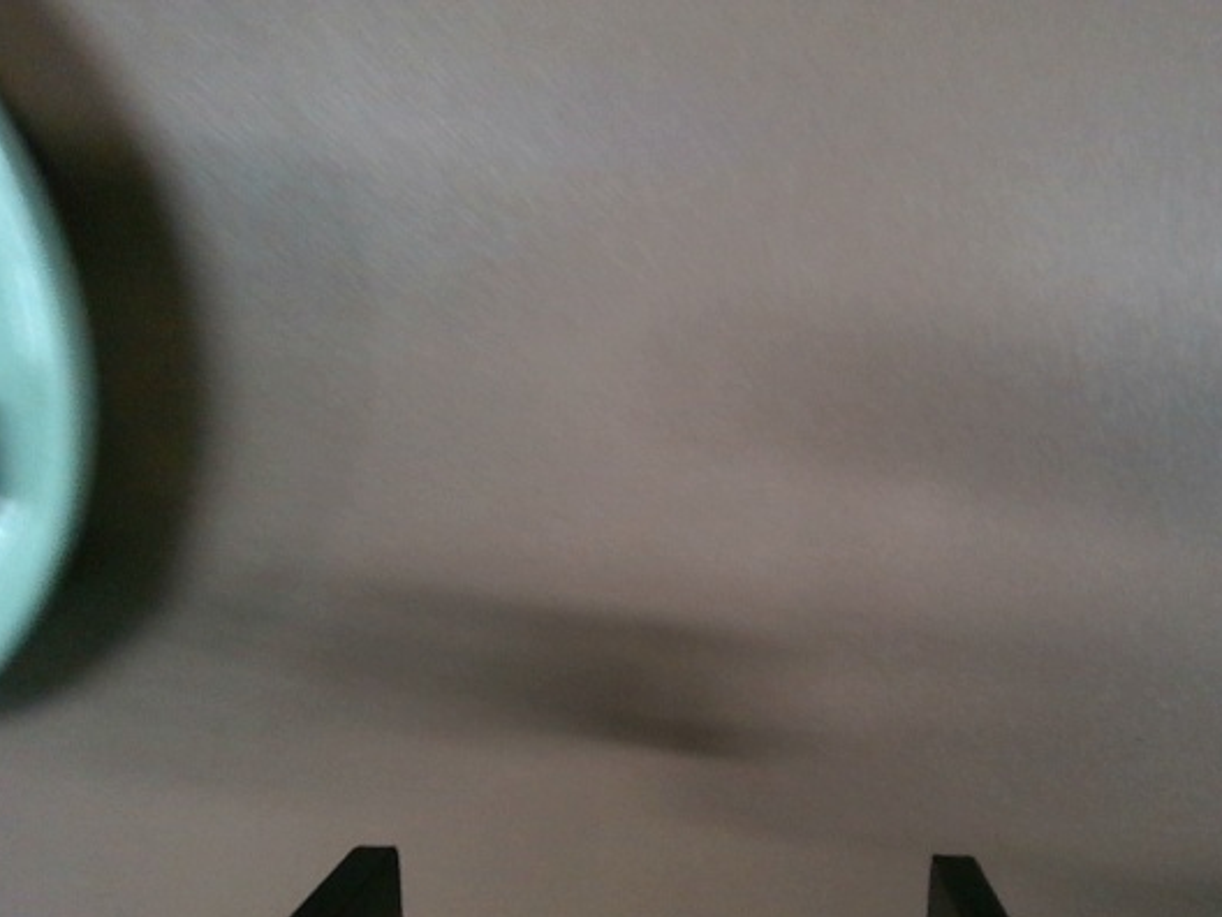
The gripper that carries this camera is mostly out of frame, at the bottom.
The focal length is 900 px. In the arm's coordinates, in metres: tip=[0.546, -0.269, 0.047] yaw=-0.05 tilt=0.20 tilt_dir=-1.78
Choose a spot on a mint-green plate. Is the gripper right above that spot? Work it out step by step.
Mint-green plate: pixel (33, 380)
Going straight down, the gripper lands at: (686, 762)
Offset right in the picture ≈ -0.124 m
Offset up in the picture ≈ 0.094 m
Picture right, in the arm's axes = (cos(yaw), sin(yaw)) = (cos(-0.05), sin(-0.05)) = (0.999, -0.050)
Picture up, in the arm's axes = (-sin(yaw), cos(yaw)) = (0.050, 0.999)
Move = offset right × picture right + offset up × picture up = -0.124 × (0.999, -0.050) + 0.094 × (0.050, 0.999) = (-0.119, 0.100) m
Target = tip + move = (0.546, -0.269) + (-0.119, 0.100) = (0.427, -0.169) m
Distance to move = √((-0.119)² + 0.100²) = 0.155 m
Lined up (within 0.02 m)? 0.155 ≥ 0.02, so no
